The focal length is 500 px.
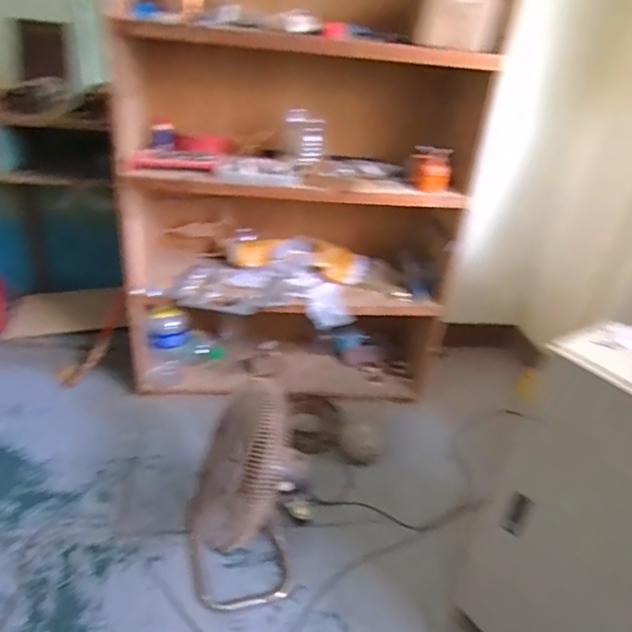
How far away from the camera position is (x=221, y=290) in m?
1.946

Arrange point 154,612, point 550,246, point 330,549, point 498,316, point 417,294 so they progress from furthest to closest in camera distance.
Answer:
point 498,316 > point 550,246 > point 417,294 > point 330,549 > point 154,612

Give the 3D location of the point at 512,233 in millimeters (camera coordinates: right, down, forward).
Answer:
(966, -406, 2472)

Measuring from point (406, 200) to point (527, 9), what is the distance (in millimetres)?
747

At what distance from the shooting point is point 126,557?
154.0 cm

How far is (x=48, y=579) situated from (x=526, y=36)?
2.363 meters

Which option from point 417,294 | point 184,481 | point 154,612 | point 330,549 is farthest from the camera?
point 417,294

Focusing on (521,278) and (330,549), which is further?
(521,278)

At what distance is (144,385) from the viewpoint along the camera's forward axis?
2.142m

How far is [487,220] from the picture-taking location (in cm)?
235.2

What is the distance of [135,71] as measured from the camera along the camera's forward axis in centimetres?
167.7

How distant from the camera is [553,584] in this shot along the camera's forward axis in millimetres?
1108

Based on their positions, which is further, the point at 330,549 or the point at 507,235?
the point at 507,235

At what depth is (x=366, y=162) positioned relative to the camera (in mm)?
1917

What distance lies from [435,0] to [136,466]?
1811 millimetres

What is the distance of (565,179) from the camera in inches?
88.24

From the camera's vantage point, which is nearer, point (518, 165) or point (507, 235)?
point (518, 165)

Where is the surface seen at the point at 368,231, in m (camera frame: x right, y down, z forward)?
(0.258, -0.418, 2.490)

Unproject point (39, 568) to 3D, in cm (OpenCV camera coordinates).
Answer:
(-82.0, 74.8, 149.6)

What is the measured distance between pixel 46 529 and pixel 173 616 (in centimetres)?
53.5

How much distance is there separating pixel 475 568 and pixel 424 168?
1.292m

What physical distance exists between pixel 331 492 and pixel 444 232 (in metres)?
1.330

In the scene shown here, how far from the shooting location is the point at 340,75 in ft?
5.674
